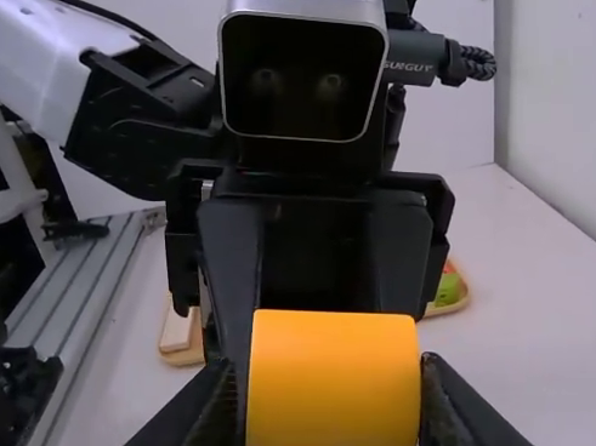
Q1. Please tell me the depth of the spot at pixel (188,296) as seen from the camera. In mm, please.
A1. Its depth is about 183 mm.

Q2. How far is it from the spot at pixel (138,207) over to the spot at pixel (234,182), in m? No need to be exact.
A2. That's roughly 0.83 m.

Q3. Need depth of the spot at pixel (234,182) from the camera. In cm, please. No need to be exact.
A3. Looks like 16 cm.

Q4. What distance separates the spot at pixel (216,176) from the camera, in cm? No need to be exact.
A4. Maybe 17 cm.

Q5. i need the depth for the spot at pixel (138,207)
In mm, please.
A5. Its depth is about 940 mm.

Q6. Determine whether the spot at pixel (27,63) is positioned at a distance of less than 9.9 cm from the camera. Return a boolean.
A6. False

